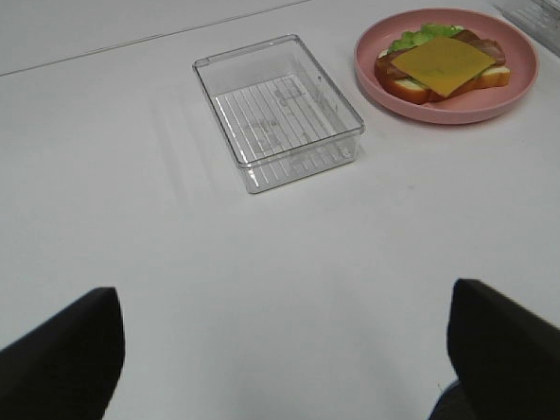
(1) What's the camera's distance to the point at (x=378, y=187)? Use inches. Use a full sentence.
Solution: The point at (x=378, y=187) lies at roughly 18 inches from the camera.
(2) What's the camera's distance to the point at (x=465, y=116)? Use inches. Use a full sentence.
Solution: The point at (x=465, y=116) lies at roughly 20 inches from the camera.
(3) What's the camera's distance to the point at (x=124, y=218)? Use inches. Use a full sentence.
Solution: The point at (x=124, y=218) lies at roughly 18 inches from the camera.
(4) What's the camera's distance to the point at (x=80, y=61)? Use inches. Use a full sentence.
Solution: The point at (x=80, y=61) lies at roughly 25 inches from the camera.
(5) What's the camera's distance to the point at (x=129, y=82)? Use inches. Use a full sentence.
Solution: The point at (x=129, y=82) lies at roughly 24 inches from the camera.
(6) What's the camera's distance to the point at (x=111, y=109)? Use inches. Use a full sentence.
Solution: The point at (x=111, y=109) lies at roughly 23 inches from the camera.
